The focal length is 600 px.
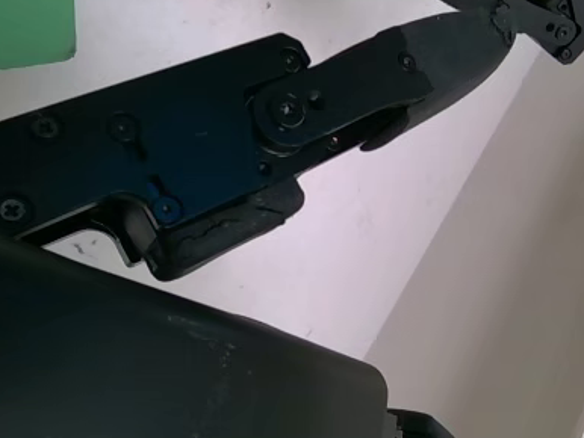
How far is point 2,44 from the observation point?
147mm

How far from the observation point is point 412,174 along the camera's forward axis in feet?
2.073

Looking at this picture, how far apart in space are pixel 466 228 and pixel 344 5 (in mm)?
583

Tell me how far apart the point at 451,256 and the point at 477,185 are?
11.9 cm

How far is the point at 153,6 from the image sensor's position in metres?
0.249

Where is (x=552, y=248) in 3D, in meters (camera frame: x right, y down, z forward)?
(0.426, 0.048, 0.938)

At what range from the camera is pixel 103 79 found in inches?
9.78

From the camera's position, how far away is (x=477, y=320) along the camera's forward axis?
0.888 m

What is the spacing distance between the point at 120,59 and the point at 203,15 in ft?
0.156

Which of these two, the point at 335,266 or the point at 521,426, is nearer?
the point at 335,266

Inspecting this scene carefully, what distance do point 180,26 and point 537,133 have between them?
840 millimetres

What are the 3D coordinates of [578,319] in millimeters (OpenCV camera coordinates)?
(440, 154, 876)

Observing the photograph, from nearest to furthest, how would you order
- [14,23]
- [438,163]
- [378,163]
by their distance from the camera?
[14,23]
[378,163]
[438,163]

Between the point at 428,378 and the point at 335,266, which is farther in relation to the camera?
the point at 428,378

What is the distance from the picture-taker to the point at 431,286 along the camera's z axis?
2.816ft

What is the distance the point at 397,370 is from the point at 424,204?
0.798 feet

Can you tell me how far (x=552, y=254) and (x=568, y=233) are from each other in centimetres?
4.7

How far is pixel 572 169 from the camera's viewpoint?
3.218ft

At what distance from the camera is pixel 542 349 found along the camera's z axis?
2.853ft

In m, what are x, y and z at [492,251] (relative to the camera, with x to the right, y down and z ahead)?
(0.315, 0.051, 0.910)

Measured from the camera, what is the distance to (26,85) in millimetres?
219

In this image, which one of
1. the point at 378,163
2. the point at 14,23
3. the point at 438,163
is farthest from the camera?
the point at 438,163
